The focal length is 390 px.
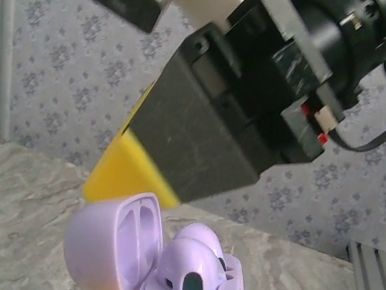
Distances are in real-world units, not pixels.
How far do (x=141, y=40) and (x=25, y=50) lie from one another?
0.241 m

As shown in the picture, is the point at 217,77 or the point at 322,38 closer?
the point at 217,77

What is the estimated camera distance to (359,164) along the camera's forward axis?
643mm

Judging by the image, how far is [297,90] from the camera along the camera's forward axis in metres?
0.133

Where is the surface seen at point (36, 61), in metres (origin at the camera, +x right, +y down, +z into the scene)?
(-0.301, -0.160, 0.752)

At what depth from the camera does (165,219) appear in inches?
23.12

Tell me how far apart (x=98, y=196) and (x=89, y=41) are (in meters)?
0.628

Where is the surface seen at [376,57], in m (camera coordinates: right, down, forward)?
(0.083, -0.039, 0.183)

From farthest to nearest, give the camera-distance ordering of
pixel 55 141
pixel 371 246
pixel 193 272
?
pixel 55 141 → pixel 371 246 → pixel 193 272

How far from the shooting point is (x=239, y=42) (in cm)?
14.8

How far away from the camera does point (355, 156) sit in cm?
64.2

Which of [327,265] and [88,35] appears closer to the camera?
[327,265]

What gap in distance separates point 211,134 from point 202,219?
1.618 feet

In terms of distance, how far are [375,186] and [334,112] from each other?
562mm

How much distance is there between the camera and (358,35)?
0.567 ft

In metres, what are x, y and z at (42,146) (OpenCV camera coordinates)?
(-0.312, 0.002, 0.795)

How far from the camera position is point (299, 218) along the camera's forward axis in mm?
690

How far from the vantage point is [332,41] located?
0.557 feet

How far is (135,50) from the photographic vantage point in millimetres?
695

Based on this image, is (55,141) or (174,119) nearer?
(174,119)

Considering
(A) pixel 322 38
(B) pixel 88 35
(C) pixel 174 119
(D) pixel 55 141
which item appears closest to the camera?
(C) pixel 174 119

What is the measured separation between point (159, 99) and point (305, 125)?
52 millimetres

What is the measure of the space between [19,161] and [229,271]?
2.125 feet
